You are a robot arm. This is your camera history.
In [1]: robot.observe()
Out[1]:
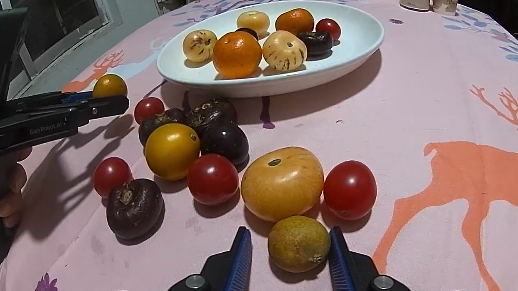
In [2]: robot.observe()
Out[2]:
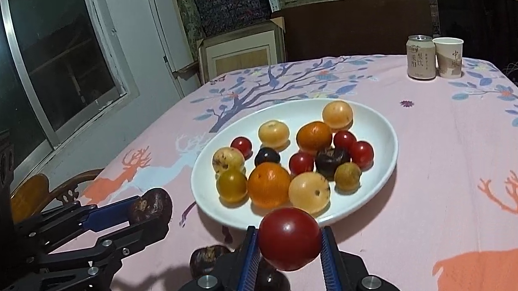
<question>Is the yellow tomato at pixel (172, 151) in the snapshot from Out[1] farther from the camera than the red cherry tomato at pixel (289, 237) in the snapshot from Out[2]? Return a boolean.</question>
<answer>true</answer>
